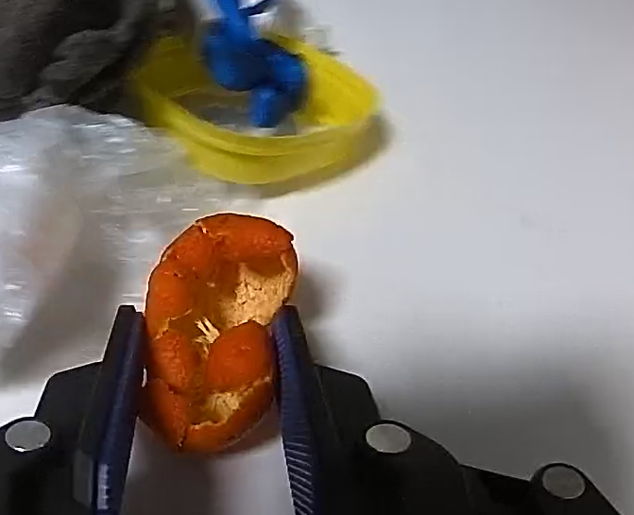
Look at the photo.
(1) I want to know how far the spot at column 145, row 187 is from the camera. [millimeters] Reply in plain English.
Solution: The spot at column 145, row 187 is at a depth of 146 mm.
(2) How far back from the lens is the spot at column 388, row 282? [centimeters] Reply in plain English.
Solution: Measured from the camera, the spot at column 388, row 282 is 15.6 cm away.
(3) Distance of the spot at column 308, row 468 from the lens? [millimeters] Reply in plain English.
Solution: The camera is separated from the spot at column 308, row 468 by 80 mm.
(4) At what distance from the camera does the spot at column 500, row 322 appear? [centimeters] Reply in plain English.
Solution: The distance between the lens and the spot at column 500, row 322 is 14.9 cm.
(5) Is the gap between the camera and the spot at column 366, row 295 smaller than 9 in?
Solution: yep
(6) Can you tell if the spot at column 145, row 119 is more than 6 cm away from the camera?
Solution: yep
